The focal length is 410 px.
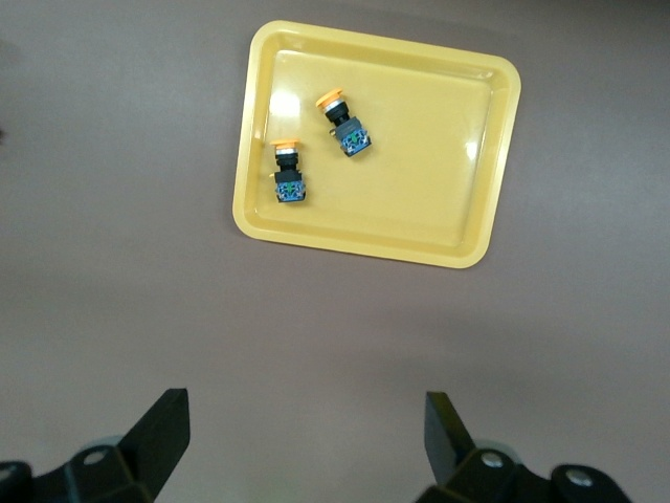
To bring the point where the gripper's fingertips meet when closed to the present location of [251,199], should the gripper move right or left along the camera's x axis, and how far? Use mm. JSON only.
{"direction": "left", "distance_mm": 102}

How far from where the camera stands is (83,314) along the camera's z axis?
567mm

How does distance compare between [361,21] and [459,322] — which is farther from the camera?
[459,322]

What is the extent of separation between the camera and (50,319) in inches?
22.35

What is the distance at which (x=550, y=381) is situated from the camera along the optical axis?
0.584 meters

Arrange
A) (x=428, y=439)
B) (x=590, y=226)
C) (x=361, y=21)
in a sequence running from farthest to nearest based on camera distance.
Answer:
(x=590, y=226)
(x=361, y=21)
(x=428, y=439)

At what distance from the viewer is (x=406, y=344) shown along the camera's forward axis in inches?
22.61

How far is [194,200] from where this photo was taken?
0.542m

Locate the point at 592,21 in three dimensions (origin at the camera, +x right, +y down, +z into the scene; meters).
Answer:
(0.321, -0.293, 0.507)

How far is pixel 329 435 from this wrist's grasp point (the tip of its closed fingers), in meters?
0.481

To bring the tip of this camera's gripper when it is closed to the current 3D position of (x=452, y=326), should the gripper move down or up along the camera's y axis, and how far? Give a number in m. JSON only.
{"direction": "down", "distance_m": 0.044}

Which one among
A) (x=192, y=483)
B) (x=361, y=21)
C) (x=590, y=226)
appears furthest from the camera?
(x=192, y=483)

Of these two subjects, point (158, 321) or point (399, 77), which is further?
point (158, 321)

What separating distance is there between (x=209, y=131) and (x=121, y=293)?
0.256 meters

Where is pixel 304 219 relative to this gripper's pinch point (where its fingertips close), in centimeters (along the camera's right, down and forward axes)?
(-3.4, -10.5, 38.3)

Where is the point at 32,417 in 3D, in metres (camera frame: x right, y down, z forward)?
(-0.449, 0.242, 0.591)

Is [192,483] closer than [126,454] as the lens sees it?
No

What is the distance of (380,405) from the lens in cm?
58.9

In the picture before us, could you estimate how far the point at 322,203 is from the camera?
54.3 cm

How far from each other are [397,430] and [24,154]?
640 millimetres

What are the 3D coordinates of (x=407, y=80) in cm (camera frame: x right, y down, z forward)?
(9.0, -22.1, 51.7)

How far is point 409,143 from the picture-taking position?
530mm

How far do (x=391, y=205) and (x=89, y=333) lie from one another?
46.1 centimetres

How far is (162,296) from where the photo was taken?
56.3 cm

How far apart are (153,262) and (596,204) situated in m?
0.609

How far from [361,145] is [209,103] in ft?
0.675

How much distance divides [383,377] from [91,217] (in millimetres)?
462
